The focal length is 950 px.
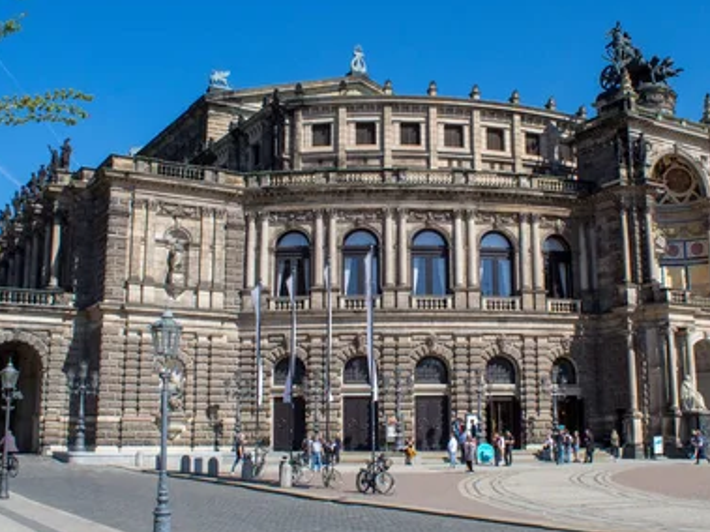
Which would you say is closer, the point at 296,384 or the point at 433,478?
the point at 433,478

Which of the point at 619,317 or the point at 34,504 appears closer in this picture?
the point at 34,504

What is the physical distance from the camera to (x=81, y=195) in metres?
52.7

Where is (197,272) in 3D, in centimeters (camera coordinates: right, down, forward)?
(-825, 33, 5064)

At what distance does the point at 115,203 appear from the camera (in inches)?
1923

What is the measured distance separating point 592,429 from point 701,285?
38.1 ft

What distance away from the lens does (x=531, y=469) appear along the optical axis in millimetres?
39953

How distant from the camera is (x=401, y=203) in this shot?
51.8 m

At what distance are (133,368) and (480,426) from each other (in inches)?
701

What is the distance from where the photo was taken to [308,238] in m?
52.2

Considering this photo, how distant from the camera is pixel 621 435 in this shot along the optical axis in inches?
2012

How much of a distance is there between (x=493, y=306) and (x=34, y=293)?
24109mm

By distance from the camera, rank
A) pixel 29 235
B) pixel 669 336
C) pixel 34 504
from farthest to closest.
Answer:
pixel 29 235, pixel 669 336, pixel 34 504

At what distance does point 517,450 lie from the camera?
165 feet

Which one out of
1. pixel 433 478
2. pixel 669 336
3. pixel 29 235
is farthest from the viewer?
pixel 29 235

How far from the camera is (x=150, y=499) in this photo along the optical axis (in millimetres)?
26780

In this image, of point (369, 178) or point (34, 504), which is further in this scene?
point (369, 178)

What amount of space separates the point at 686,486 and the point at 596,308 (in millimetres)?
23908

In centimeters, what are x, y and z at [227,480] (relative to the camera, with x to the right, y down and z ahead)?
(-449, 758, 3437)

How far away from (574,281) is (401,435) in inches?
542

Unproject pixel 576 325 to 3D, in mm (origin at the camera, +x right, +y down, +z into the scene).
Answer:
(12301, 3281, 52740)

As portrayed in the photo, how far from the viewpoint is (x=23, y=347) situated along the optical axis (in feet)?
167

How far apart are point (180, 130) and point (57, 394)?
26679mm
